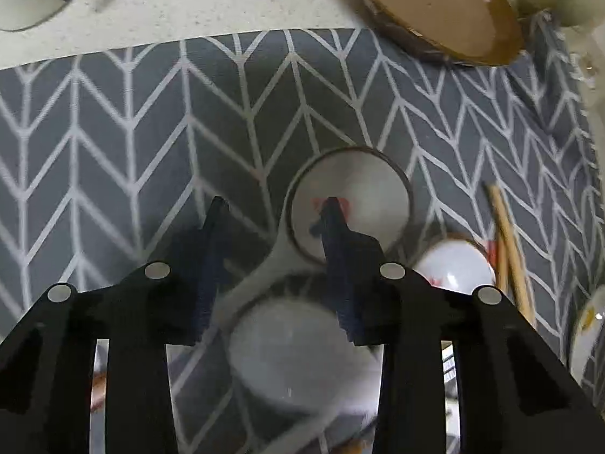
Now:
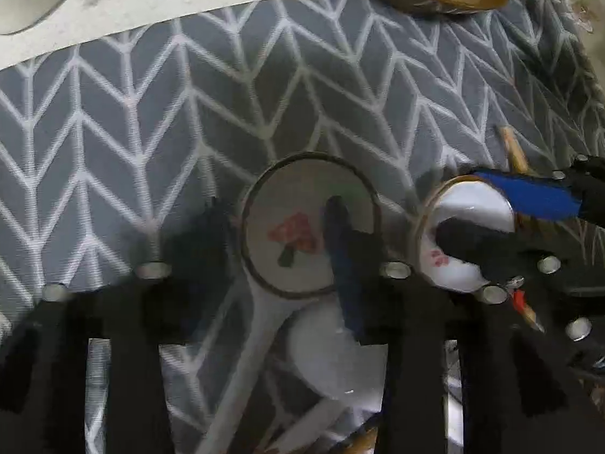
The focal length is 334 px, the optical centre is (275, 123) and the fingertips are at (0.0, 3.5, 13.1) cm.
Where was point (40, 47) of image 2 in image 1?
[41, 51]
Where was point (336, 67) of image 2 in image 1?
[338, 110]
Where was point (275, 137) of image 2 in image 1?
[269, 178]
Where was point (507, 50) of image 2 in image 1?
[509, 103]
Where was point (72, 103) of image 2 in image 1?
[69, 118]
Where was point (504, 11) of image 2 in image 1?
[512, 65]
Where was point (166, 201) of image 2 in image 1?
[156, 232]
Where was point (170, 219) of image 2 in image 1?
[160, 246]
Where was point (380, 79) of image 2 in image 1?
[379, 126]
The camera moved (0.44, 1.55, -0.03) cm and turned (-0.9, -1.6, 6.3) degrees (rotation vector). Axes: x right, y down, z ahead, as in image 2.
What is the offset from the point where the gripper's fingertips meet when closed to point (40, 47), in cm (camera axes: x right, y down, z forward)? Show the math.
In image 1: (41, 51)
Lens distortion: too large to triangulate
Depth by eye ≈ 15.7 cm
Right of the camera ≈ -13.9 cm
Down from the camera ≈ -4.5 cm
Offset = (right, down, depth) - fingertips = (-13.9, -4.5, 15.7) - (0.0, 3.5, 13.1) = (-13.9, -8.0, 2.6) cm
Between the fingers? no
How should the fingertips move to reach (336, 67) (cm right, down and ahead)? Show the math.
In image 1: (338, 110)
Lens distortion: small
Without the rotation = (338, 110) rotated by (0.9, 1.6, -6.3) degrees = (346, 97)
Shift in y = 97 - 67 = 30 px
Pixels from centre = 97 - 123 = -26 px
Depth = (focal length * move down - pixels from centre * move ahead) / shift = (334 * 1.55 - (-26) * (-0.03)) / 30 = (517.7 - 0.78) / 30 = 516.92 / 30 = 17.2 cm
Right of the camera = (x - centre x) * depth / focal length = (336 - 275) * 17.2 / 334 = 3.1 cm
Down from the camera = (y - centre y) * depth / focal length = (67 - 123) * 17.2 / 334 = -2.9 cm
Offset = (right, down, depth) - fingertips = (3.1, -2.9, 17.2) - (0.0, 3.5, 13.1) = (3.1, -6.4, 4.1) cm
Between the fingers? no
